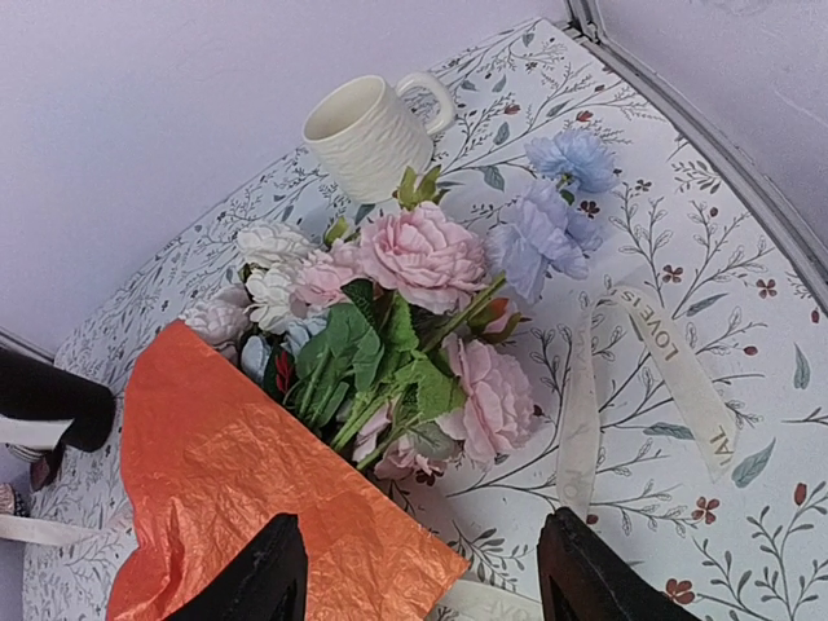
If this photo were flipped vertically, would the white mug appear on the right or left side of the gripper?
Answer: left
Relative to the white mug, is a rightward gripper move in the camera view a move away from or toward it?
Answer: away from
